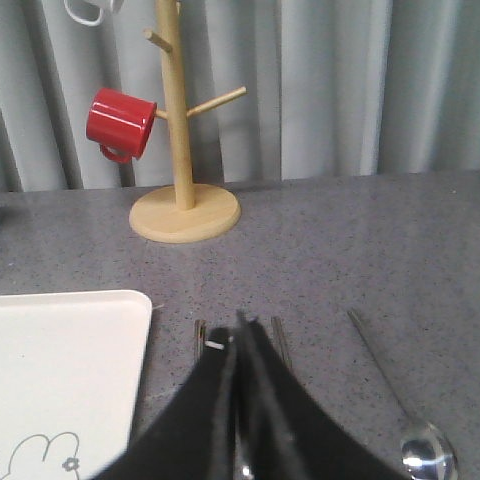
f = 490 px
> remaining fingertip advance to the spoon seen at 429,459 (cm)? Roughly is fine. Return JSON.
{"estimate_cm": 17}
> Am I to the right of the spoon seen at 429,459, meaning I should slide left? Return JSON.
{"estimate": false}
